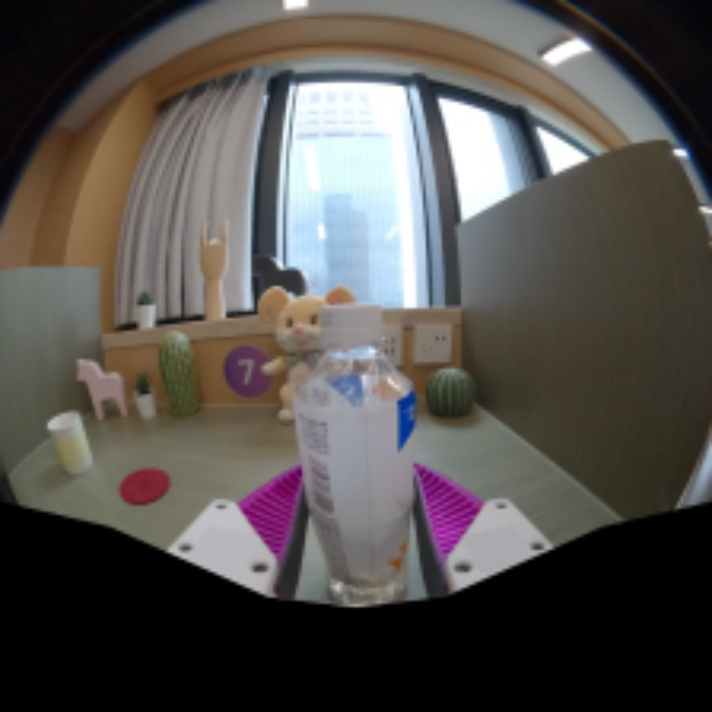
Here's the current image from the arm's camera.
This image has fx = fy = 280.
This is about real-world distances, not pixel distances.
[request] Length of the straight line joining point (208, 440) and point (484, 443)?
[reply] ~0.466 meters
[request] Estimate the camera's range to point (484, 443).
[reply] ~0.388 meters
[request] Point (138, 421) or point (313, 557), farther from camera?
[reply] point (138, 421)
